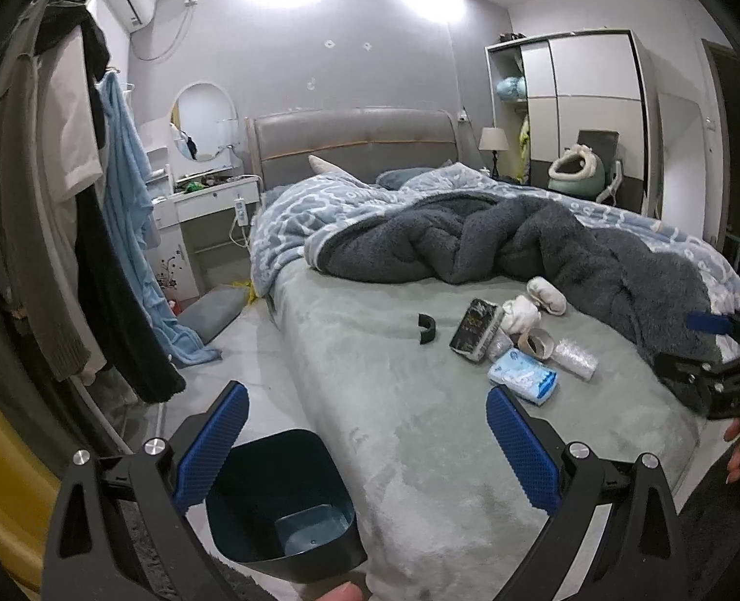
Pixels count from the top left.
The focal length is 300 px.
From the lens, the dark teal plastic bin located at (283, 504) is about 53 centimeters away.
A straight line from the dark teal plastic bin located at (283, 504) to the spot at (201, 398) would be 59 centimeters long.
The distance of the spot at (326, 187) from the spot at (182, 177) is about 109 centimeters.
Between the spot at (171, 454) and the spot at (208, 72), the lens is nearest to the spot at (171, 454).
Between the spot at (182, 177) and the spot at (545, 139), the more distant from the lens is the spot at (545, 139).
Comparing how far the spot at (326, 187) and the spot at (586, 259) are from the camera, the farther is the spot at (326, 187).
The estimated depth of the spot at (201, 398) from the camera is 93 centimeters.
